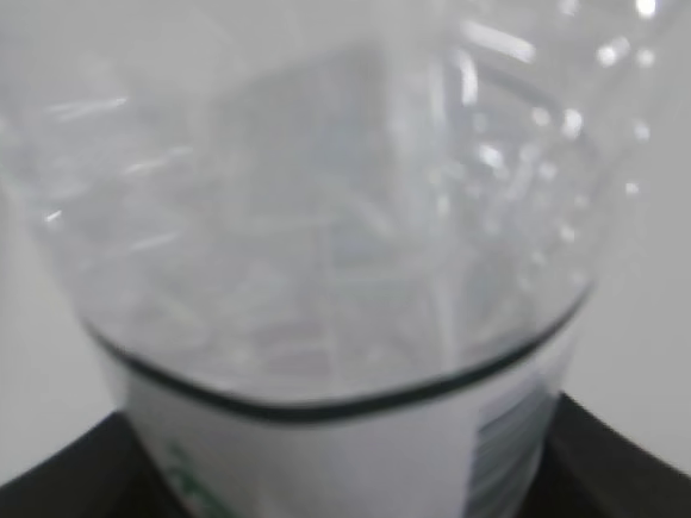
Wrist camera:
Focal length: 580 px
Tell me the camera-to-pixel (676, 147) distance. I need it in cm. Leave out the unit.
31.8
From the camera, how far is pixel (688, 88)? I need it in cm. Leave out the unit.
32.3
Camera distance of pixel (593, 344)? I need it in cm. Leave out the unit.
30.2
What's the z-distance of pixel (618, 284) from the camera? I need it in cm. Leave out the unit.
30.8
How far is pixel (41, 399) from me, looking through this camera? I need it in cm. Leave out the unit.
42.2
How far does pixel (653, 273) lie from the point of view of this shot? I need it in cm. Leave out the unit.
30.5
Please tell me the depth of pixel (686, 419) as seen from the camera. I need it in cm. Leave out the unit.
28.4
